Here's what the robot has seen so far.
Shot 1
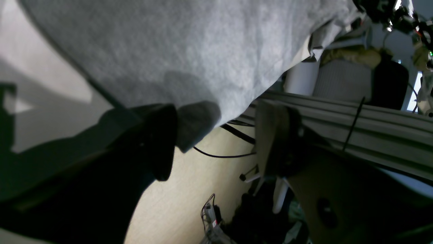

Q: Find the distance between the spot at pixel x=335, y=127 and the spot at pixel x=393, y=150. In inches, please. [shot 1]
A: About 3.0 inches
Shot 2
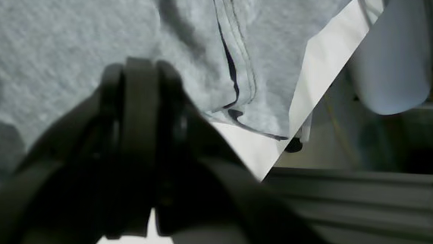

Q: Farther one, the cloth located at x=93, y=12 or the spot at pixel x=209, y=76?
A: The spot at pixel x=209, y=76
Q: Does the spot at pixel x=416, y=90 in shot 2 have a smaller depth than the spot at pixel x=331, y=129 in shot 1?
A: No
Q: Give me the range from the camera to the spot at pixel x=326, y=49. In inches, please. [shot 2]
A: About 18.1 inches
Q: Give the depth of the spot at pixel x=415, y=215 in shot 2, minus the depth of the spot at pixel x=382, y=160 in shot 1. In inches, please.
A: 4.1 inches
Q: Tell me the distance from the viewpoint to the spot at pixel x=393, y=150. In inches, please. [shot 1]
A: About 9.8 inches
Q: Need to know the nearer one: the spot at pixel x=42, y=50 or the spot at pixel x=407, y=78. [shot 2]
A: The spot at pixel x=42, y=50
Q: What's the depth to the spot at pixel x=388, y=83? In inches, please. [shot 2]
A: About 49.5 inches
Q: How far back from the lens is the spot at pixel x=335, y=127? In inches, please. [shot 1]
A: About 11.3 inches
